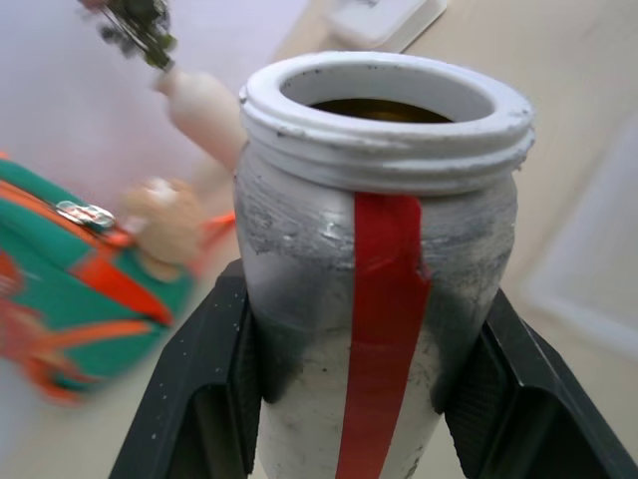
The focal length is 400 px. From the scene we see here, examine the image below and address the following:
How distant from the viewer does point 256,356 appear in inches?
2.83

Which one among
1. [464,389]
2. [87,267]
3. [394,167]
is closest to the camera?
[394,167]

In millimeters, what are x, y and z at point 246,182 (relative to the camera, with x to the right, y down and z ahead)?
(-11, -9, 60)

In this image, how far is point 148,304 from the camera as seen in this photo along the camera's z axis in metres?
0.350

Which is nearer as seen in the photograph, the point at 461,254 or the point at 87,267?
the point at 461,254

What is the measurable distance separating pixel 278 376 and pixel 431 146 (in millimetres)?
46

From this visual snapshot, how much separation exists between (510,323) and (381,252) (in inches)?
1.22

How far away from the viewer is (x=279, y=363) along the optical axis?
67 mm

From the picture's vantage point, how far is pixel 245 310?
0.068 meters

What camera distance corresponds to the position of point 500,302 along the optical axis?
0.071 meters

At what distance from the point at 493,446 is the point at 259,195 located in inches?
2.20

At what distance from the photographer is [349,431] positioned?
0.234 ft

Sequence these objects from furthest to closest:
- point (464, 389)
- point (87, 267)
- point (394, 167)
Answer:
point (87, 267) > point (464, 389) > point (394, 167)

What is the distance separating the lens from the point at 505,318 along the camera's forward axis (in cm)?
6.7

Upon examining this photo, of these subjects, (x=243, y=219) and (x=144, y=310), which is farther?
(x=144, y=310)

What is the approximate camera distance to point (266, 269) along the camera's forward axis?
60 mm

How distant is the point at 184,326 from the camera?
0.066 metres

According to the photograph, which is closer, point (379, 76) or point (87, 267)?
point (379, 76)

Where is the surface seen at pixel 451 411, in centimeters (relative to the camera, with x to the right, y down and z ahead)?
(2.6, 3.4, 7.8)

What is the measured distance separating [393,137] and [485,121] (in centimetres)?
1.5

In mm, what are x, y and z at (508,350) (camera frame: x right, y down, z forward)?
(30, 17, 62)

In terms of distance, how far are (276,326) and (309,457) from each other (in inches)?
1.39
